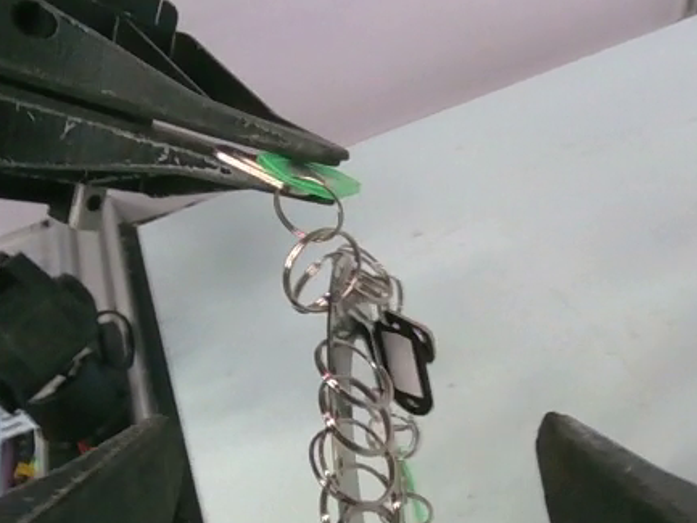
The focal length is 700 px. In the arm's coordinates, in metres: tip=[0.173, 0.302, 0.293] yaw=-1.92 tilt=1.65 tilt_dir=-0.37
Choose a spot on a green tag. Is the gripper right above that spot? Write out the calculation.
Green tag: at (296, 174)
Spot straight below the gripper: below the picture
Gap right in the picture ≈ -0.011 m
Gap up in the picture ≈ 0.065 m
Picture right, in the arm's axes = (cos(yaw), sin(yaw)) = (cos(-1.92), sin(-1.92)) = (-0.342, -0.940)
Picture up, in the arm's axes = (-sin(yaw), cos(yaw)) = (0.940, -0.342)
Move = gap right × picture right + gap up × picture up = -0.011 × (-0.342, -0.940) + 0.065 × (0.940, -0.342) = (0.065, -0.012) m
Target = tip + move = (0.173, 0.302) + (0.065, -0.012) = (0.238, 0.290) m
Distance to move = √(0.065² + (-0.012)²) = 0.066 m
Lined up (within 0.02 m)? 0.066 ≥ 0.02, so no
